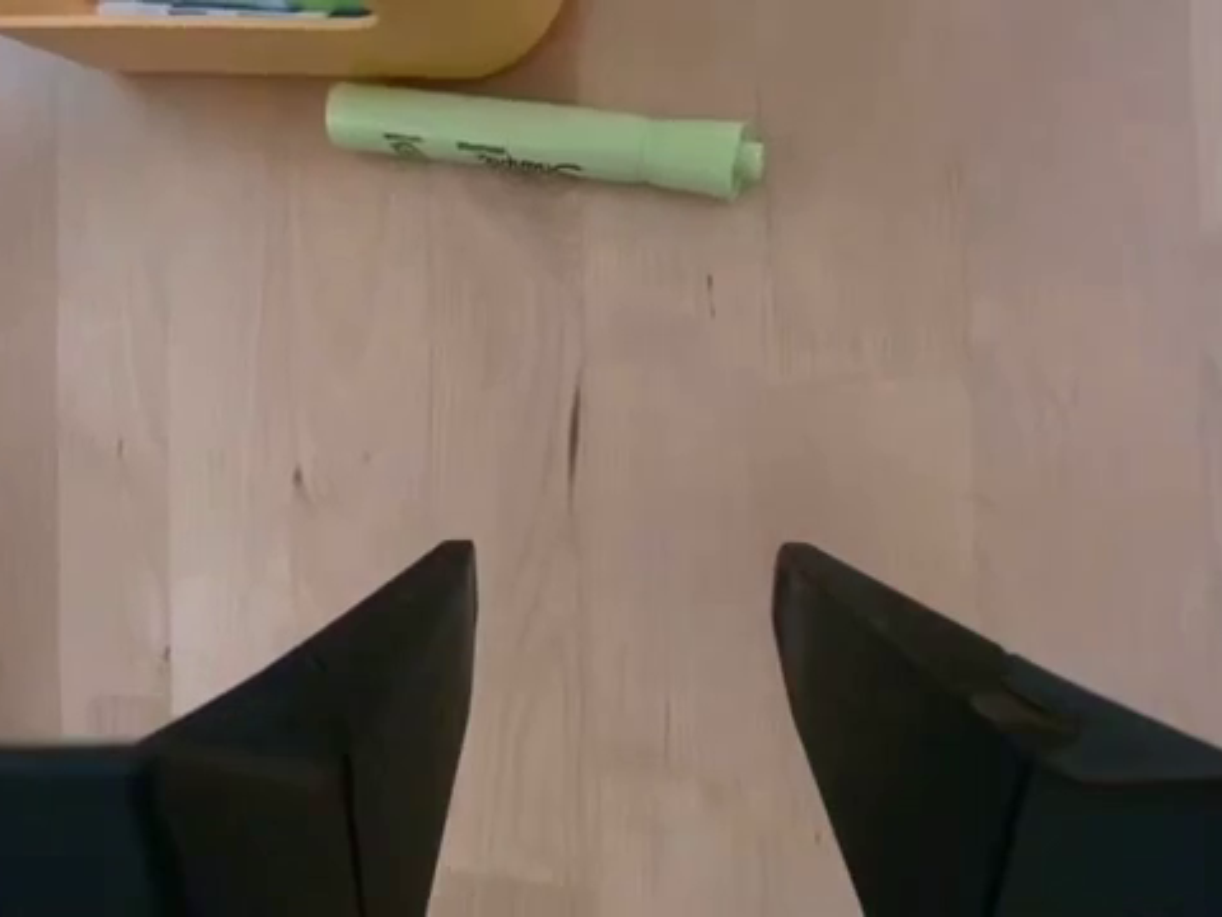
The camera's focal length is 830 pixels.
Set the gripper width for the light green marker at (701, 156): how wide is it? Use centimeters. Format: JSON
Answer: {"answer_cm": 1.7}
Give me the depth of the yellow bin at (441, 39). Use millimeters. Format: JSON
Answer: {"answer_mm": 200}
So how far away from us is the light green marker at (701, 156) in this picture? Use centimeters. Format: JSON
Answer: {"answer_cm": 20.2}
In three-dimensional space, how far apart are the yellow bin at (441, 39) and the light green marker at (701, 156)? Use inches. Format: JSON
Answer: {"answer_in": 2.7}
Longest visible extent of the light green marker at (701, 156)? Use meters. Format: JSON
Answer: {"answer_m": 0.122}
